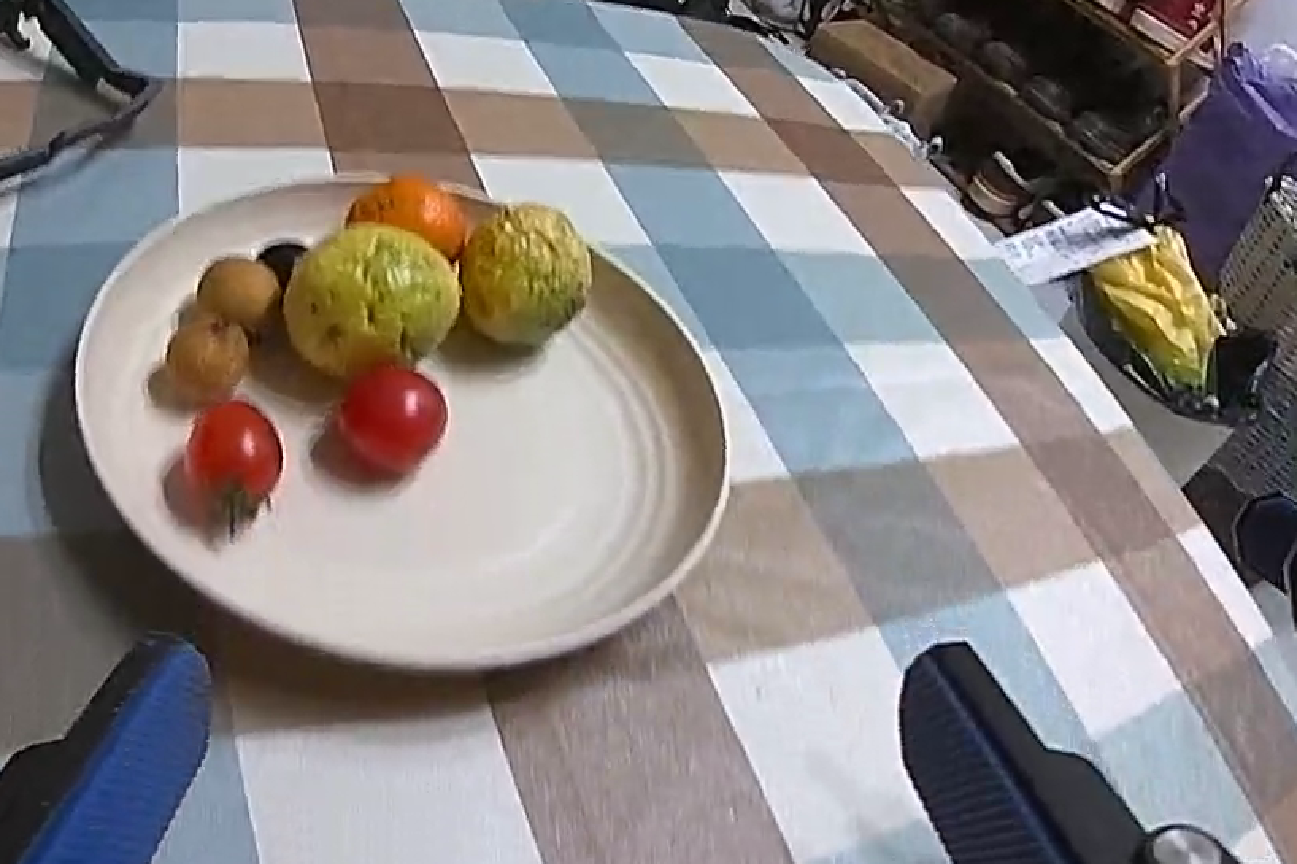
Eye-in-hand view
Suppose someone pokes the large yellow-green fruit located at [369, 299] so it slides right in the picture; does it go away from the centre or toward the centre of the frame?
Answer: toward the centre
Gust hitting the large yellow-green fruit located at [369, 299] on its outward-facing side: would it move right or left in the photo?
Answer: right
